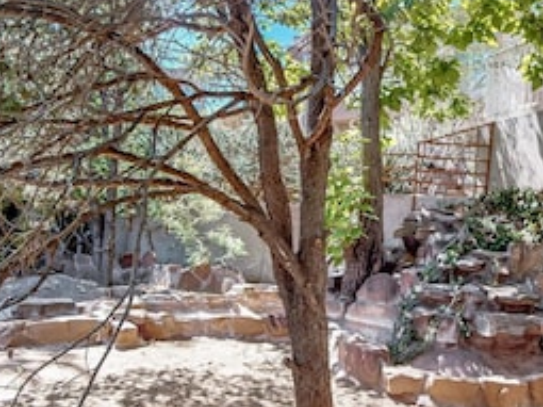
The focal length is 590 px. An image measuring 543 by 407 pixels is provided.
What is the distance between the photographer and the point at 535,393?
4.07 m

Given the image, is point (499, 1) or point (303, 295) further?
point (499, 1)

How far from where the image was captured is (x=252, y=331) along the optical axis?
681 cm

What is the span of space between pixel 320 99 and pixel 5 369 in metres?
3.82

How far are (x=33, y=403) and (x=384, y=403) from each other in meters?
2.60

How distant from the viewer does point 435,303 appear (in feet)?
17.4

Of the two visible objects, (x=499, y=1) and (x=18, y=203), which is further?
(x=499, y=1)

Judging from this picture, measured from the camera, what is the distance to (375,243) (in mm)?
7590

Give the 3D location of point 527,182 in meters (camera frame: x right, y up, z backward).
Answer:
(3.22, 0.26, -7.08)

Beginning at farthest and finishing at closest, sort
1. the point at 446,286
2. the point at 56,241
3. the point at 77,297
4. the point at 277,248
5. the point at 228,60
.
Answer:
the point at 77,297 > the point at 446,286 > the point at 228,60 > the point at 277,248 > the point at 56,241

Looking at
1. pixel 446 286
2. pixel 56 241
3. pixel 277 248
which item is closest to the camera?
pixel 56 241

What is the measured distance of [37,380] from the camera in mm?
5278

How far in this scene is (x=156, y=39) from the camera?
3940mm

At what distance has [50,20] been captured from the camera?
9.19 feet

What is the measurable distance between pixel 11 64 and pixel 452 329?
3.81 metres

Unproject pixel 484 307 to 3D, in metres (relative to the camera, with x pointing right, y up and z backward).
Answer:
(1.92, -0.93, -5.08)

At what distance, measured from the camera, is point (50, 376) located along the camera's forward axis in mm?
5383

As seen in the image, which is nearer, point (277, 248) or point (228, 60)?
point (277, 248)

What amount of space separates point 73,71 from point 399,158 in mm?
7743

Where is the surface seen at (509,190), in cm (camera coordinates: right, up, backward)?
(294, 15, -695)

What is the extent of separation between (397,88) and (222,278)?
201 inches

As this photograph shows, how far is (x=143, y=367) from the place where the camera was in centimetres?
556

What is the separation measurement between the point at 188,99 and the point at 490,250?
4.29 meters
